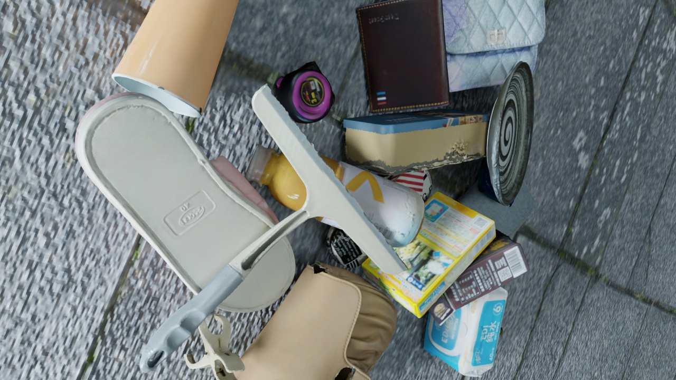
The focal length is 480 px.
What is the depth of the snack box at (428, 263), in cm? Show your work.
Edge pixels: (475, 210), (393, 298)
Actual span: about 14.0 cm
Span in the image = sqrt((475 - 393)^2 + (298 - 210)^2) = 120 px
Distance from the camera = focal length * actual span / span in the image = 480 * 14.0 / 120 = 56.0 cm
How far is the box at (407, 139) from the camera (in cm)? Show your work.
Edge pixels: (344, 147), (487, 135)
Actual span: about 16.7 cm
Span in the image = sqrt((487 - 344)^2 + (147 - 135)^2) = 144 px
Distance from the camera = focal length * actual span / span in the image = 480 * 16.7 / 144 = 55.7 cm
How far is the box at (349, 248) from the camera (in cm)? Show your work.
Edge pixels: (334, 260), (427, 170)
Actual span: about 15.7 cm
Span in the image = sqrt((427 - 334)^2 + (260 - 170)^2) = 129 px
Distance from the camera = focal length * actual span / span in the image = 480 * 15.7 / 129 = 58.4 cm
